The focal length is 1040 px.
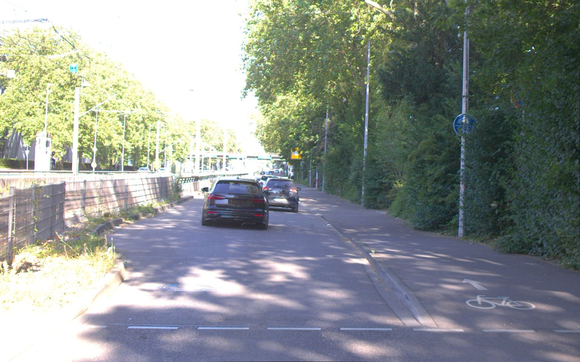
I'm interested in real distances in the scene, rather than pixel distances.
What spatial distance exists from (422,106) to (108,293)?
21.5m

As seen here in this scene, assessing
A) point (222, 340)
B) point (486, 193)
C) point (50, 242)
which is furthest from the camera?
point (486, 193)

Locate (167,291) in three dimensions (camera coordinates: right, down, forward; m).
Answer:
(-1.58, 1.49, 13.57)

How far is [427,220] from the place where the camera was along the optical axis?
30.2 metres

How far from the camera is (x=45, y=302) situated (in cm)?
1080

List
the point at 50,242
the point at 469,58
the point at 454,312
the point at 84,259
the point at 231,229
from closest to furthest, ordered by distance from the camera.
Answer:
the point at 454,312 → the point at 84,259 → the point at 50,242 → the point at 231,229 → the point at 469,58

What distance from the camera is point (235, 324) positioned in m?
10.7

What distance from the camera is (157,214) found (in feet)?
107

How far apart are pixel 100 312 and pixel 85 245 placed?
733cm

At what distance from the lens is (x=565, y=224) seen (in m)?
17.3

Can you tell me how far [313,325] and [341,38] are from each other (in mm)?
54449

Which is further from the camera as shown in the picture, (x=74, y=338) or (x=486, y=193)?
(x=486, y=193)

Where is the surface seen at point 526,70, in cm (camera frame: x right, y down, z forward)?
(486, -217, 2111)

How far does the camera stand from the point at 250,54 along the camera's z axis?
65697mm

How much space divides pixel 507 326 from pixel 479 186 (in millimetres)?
14762

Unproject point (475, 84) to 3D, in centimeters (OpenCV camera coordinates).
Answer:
(479, -238, 2649)

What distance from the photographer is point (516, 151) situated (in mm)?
23708

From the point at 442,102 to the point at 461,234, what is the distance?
435 cm

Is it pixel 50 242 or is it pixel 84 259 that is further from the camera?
pixel 50 242

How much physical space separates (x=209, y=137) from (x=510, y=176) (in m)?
48.9

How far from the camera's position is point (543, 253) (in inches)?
757

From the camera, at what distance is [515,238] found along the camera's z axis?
19.9 m

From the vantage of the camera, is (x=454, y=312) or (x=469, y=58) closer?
(x=454, y=312)
